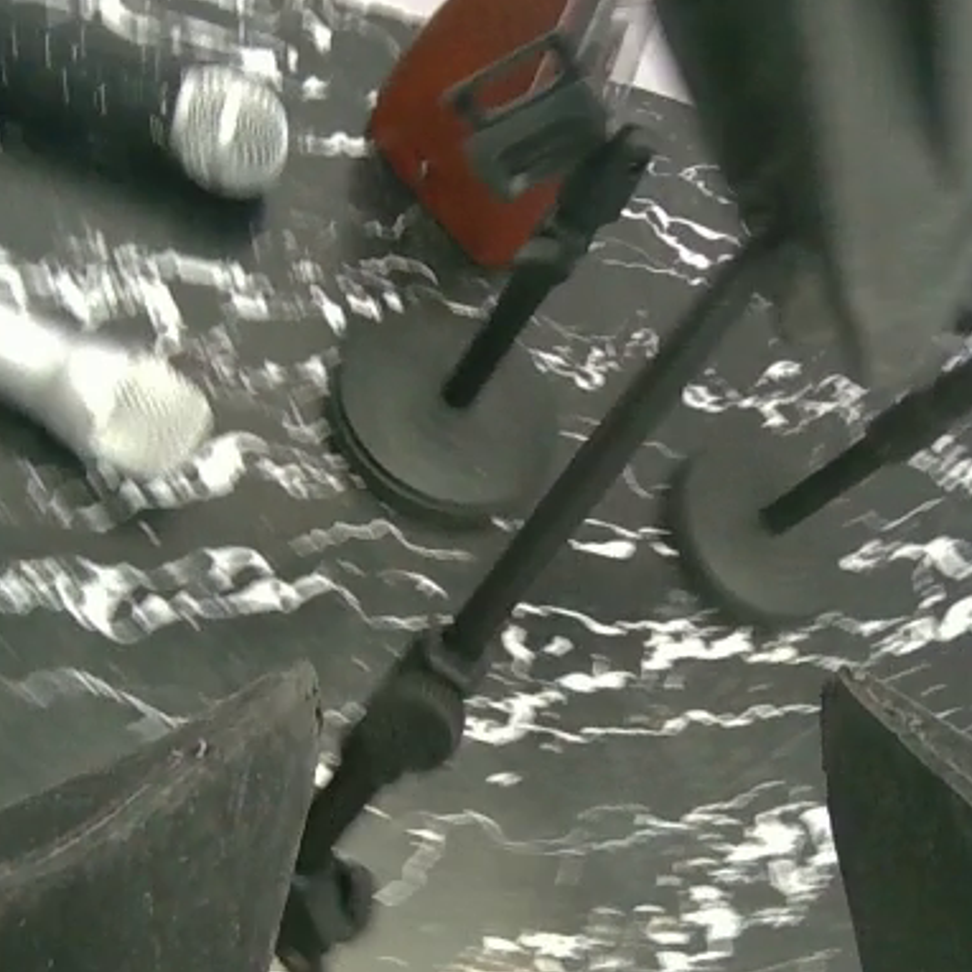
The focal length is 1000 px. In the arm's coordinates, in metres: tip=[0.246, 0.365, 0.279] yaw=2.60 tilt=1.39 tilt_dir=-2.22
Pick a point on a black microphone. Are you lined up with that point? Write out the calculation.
Black microphone: pixel (29, 29)
Spot straight below the gripper: (334, 843)
Offset right in the image ≈ -0.146 m
Offset up in the image ≈ 0.355 m
Image right, in the arm's axes = (cos(yaw), sin(yaw)) = (cos(2.60), sin(2.60)) = (-0.857, 0.516)
Image up, in the arm's axes = (-sin(yaw), cos(yaw)) = (-0.516, -0.857)
Move = offset right · image right + offset up · image up = -0.146 · (-0.857, 0.516) + 0.355 · (-0.516, -0.857) = (-0.058, -0.380) m
New position = tip + move = (0.246, 0.365) + (-0.058, -0.380) = (0.188, -0.015) m
Distance to move = √((-0.058)² + (-0.380)²) = 0.384 m
Lined up (within 0.02 m)? 0.384 ≥ 0.02, so no
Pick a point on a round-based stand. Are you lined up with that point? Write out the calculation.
Round-based stand: pixel (454, 466)
Spot straight below the gripper: (334, 843)
Offset right in the image ≈ 0.070 m
Offset up in the image ≈ 0.202 m
Image right, in the arm's axes = (cos(yaw), sin(yaw)) = (cos(2.60), sin(2.60)) = (-0.857, 0.516)
Image up, in the arm's axes = (-sin(yaw), cos(yaw)) = (-0.516, -0.857)
Move = offset right · image right + offset up · image up = 0.070 · (-0.857, 0.516) + 0.202 · (-0.516, -0.857) = (-0.164, -0.137) m
New position = tip + move = (0.246, 0.365) + (-0.164, -0.137) = (0.082, 0.228) m
Distance to move = √((-0.164)² + (-0.137)²) = 0.214 m
Lined up (within 0.02 m)? 0.214 ≥ 0.02, so no
